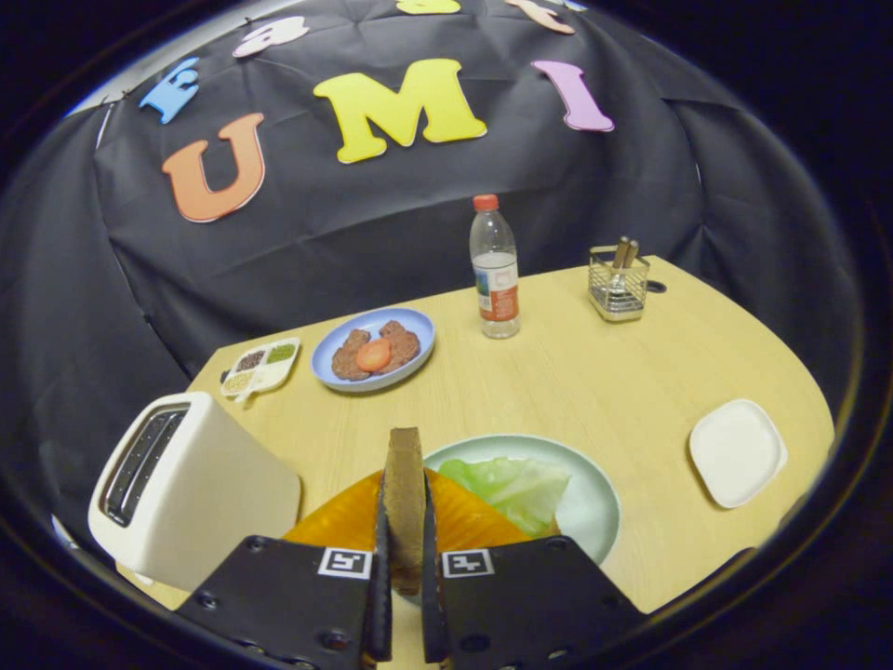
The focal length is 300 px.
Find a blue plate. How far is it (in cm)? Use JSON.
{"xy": [413, 319], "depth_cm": 52.7}
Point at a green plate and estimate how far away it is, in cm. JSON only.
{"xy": [591, 510], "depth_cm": 17.5}
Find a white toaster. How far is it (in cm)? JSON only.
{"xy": [193, 491], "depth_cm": 13.4}
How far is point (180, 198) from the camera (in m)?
0.534
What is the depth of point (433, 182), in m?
0.615
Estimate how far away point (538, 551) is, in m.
0.060
